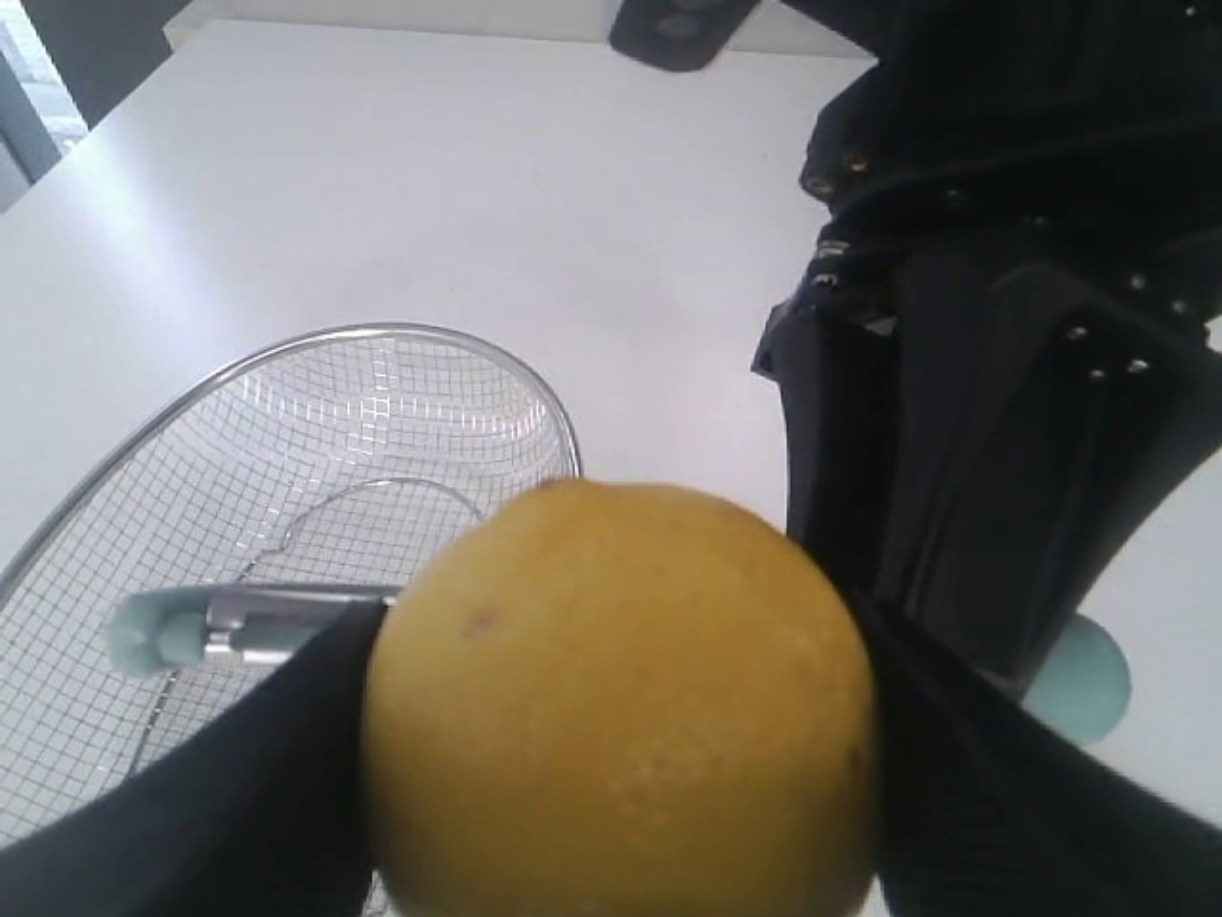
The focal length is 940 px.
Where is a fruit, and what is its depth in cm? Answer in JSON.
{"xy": [621, 696], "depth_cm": 8.1}
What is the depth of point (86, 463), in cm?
49.2
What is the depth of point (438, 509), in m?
0.426
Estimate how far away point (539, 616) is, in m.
0.086
